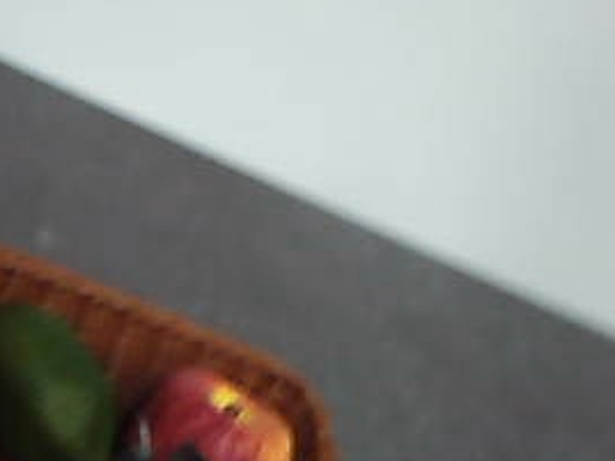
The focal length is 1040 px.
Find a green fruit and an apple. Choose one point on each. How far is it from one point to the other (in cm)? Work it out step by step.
Green fruit: pixel (40, 393), depth ≈ 42.5 cm
Apple: pixel (198, 409), depth ≈ 42.7 cm
Gap in the image plane ≈ 6.5 cm
Depth gap = 42.7 - 42.5 = 0.2 cm
Total distance = √(gap in the image plane² + depth gap²) = √(6.5² + 0.2²) = 6.5 cm
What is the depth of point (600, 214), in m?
0.841
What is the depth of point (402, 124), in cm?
79.5
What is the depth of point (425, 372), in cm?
71.0
